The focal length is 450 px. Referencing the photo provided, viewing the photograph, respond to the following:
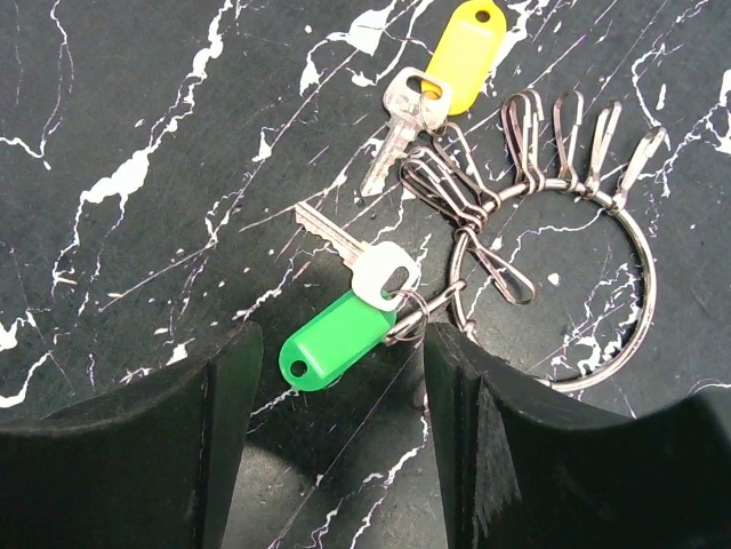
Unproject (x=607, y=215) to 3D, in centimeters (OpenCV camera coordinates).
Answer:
(9.7, -2.5, 17.9)

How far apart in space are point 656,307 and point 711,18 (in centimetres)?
12.3

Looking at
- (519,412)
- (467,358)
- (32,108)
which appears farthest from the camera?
(32,108)

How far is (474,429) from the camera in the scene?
3.52 inches

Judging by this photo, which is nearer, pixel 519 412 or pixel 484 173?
pixel 519 412

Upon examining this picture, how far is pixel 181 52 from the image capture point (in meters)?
0.169

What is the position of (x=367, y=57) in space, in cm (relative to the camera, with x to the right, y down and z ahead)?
(0.0, -8.6, 17.4)

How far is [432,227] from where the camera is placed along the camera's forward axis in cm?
17.4

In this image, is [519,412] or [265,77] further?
[265,77]

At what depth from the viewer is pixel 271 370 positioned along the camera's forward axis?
0.167 metres

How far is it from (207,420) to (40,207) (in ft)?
0.395

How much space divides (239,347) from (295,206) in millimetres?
64

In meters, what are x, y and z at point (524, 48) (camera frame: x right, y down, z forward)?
(0.064, -0.092, 0.179)

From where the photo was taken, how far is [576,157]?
0.588ft

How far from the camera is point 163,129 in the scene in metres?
0.167

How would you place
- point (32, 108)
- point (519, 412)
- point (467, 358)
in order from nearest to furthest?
point (519, 412) → point (467, 358) → point (32, 108)

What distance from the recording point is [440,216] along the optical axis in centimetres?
17.4

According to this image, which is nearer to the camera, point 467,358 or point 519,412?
point 519,412

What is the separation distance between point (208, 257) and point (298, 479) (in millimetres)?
89

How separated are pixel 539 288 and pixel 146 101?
0.166 metres

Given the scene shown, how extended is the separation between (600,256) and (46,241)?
211 millimetres

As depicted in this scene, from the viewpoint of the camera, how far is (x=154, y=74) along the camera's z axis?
0.168 metres

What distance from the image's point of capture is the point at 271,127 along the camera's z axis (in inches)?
6.70
